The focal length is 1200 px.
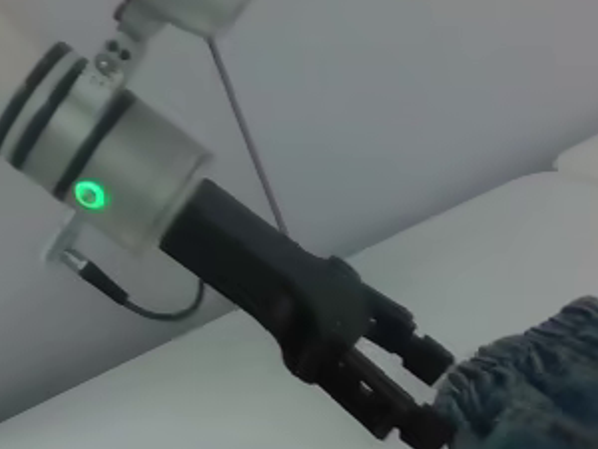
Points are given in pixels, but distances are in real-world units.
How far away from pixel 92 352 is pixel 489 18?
35.7cm

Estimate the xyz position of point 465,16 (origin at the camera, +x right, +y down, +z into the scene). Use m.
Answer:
(0.111, -0.140, 0.850)

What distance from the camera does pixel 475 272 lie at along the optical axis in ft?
2.511

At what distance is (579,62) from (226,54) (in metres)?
0.262

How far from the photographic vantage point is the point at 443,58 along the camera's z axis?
33.66 inches

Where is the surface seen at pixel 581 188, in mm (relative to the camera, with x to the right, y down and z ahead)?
(186, -23, 833)

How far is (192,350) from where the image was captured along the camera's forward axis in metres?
0.811

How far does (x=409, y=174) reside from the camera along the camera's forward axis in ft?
2.874

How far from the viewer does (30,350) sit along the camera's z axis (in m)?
0.826

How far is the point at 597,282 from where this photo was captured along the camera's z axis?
2.278 ft

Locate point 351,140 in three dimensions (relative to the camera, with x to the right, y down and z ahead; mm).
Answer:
(36, -58, 850)

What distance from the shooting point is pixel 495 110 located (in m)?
0.883

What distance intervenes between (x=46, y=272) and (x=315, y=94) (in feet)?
0.718

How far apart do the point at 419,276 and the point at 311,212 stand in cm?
10.5

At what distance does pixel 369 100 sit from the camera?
2.773 feet

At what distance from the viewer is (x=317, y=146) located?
0.843 meters

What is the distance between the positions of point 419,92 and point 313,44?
3.45 inches

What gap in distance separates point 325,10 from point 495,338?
26.3 centimetres
